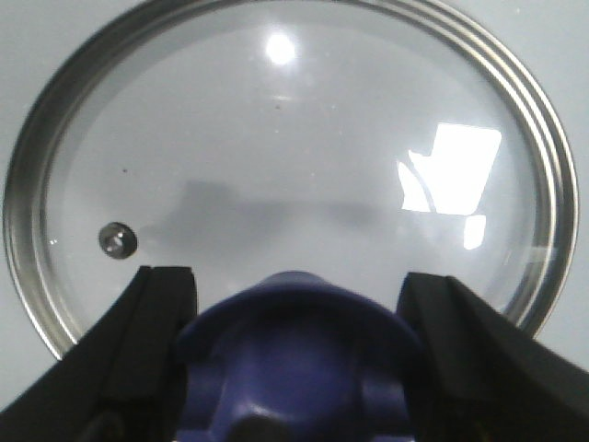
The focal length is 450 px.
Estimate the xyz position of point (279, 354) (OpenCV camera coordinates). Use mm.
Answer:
(-3, 31, 92)

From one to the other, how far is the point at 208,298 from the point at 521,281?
0.11 meters

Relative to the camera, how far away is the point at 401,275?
165 mm

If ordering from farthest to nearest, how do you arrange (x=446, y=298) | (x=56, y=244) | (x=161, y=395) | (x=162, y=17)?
1. (x=56, y=244)
2. (x=162, y=17)
3. (x=446, y=298)
4. (x=161, y=395)

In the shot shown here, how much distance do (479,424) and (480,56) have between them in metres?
0.10

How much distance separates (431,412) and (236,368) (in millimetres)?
38

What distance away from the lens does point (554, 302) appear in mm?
164

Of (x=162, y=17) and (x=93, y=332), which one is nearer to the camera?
(x=93, y=332)

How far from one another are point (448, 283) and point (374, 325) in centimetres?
2.6

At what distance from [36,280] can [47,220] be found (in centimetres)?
2.2

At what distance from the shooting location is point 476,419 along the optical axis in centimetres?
7.7

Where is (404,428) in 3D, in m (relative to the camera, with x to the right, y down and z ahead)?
(0.022, 0.045, 0.090)

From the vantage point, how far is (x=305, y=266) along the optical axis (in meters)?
0.16

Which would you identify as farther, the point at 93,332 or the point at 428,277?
the point at 428,277

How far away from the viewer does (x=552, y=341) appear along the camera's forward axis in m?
0.18

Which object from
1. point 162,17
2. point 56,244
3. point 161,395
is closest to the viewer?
point 161,395

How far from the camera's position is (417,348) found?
0.289 feet

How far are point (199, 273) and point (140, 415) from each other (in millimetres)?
89

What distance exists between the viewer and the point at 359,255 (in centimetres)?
16.2

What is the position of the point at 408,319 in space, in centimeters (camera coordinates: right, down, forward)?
(2.6, 2.7, 10.2)

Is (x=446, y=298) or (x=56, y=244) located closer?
(x=446, y=298)

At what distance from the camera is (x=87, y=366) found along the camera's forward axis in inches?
2.98

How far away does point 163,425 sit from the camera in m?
0.08
